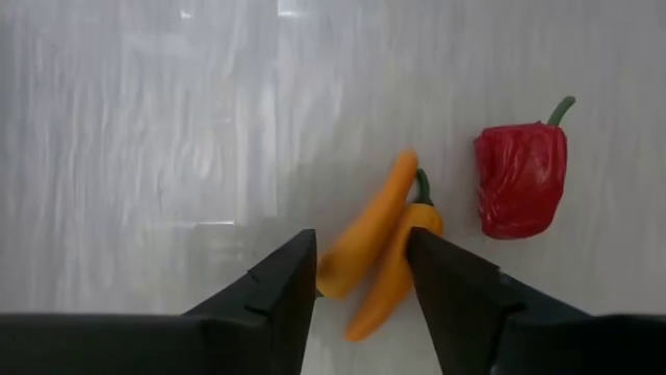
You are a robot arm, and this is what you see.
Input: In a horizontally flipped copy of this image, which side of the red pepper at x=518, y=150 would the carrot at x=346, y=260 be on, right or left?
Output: Right.
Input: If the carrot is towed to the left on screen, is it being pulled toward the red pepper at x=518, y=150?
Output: No.
